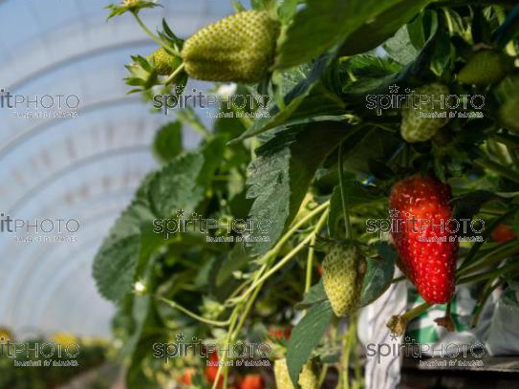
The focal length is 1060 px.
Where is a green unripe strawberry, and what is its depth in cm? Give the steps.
Pixel: (232, 48)
Edges: (184, 65), (279, 30)
Size in the image = sqrt((279 - 184)^2 + (65 - 30)^2) = 101 px
Real size: about 3.6 cm
Distance from the camera = focal length * real size / size in the image = 1060 * 3.6 / 101 = 37.8 cm
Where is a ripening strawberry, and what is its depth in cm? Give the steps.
Pixel: (425, 235)
Edges: (415, 175), (438, 303)
Size in the image = sqrt((438 - 415)^2 + (303 - 175)^2) = 130 px
Real size: about 5.3 cm
Distance from the camera = focal length * real size / size in the image = 1060 * 5.3 / 130 = 43.2 cm
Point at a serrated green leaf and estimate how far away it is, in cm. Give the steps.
Pixel: (288, 173)
Edges: (252, 249), (321, 121)
Size in the image = sqrt((321 - 252)^2 + (249 - 121)^2) = 145 px
Real size: about 5.8 cm
Distance from the camera = focal length * real size / size in the image = 1060 * 5.8 / 145 = 42.4 cm
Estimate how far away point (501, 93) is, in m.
0.395
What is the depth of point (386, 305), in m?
0.644
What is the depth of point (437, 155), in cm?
42.5
